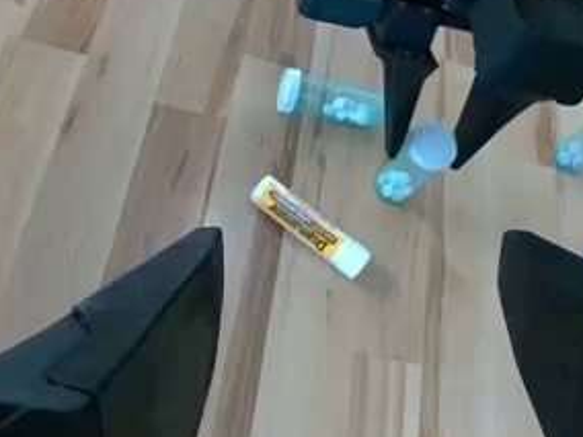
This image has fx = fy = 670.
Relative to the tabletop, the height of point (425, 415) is 0.0 inches.
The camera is 13.7 inches above the tabletop.
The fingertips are 9.8 inches off the tabletop.
